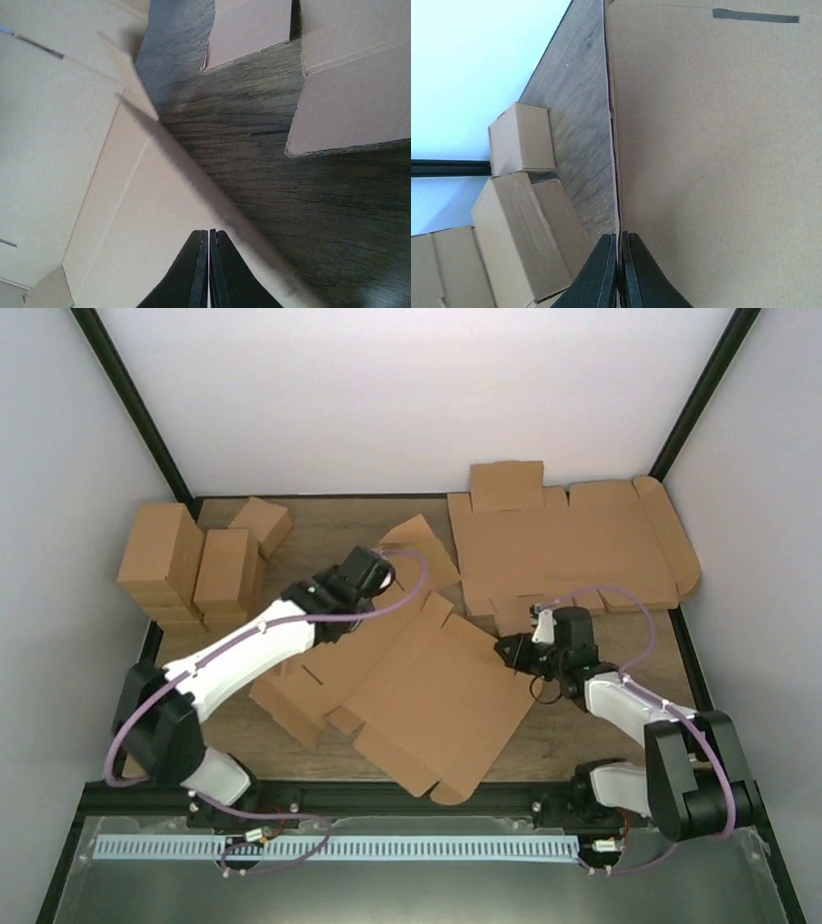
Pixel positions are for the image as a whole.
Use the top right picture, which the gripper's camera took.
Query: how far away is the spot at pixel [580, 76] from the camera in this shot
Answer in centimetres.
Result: 39.3 cm, roughly.
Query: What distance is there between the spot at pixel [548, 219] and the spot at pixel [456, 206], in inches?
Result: Best guess: 13.3 in.
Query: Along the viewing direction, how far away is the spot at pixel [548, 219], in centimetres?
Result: Close to 35.4 cm.
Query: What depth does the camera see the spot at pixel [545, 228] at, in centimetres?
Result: It's 34.1 cm away.
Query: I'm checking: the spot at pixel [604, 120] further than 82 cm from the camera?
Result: No
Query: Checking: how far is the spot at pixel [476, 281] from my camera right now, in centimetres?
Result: The depth is 34.0 cm.
